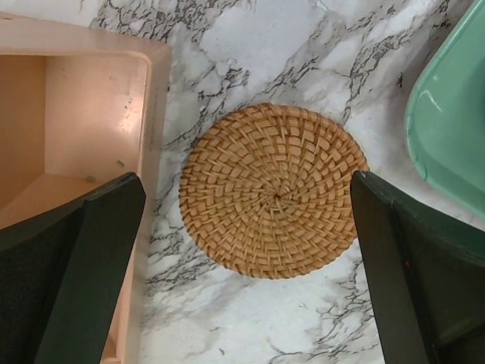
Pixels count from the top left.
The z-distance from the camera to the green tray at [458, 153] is 8.5 inches.
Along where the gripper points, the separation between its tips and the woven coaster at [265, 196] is 1.2 inches.
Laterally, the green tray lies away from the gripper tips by 4.5 inches to the right.
